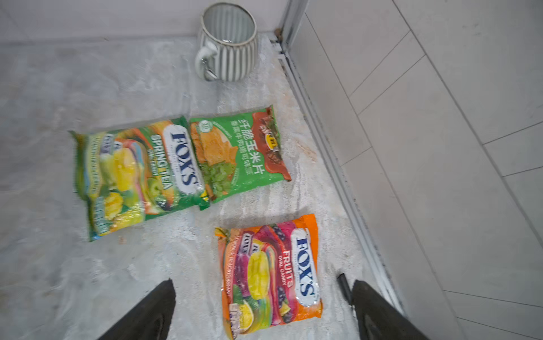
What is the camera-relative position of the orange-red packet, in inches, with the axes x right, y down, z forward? (0.4, 3.6, 10.0)
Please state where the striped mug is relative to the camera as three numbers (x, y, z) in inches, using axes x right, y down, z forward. (-2.1, -7.3, 11.5)
